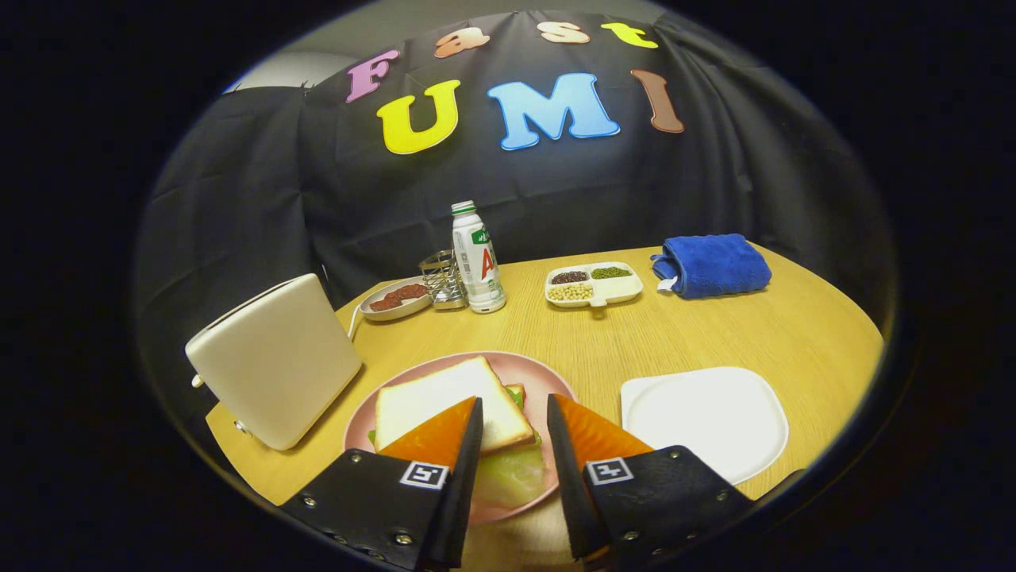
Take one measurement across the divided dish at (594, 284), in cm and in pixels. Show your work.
Real size ≈ 16.5 cm
Edges: (544, 290), (641, 280)
Size in pixels = sqrt((641 - 544)^2 + (290 - 280)^2) = 98 px
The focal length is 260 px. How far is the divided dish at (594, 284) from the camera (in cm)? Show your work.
Distance = focal length * real size / size in pixels = 260 * 16.5 / 98 = 43.8 cm
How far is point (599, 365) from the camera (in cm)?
25.8
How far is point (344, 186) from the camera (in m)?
0.773
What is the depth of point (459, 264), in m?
0.425
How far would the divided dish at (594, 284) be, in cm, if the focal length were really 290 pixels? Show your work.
Distance = focal length * real size / size in pixels = 290 * 16.5 / 98 = 48.8 cm
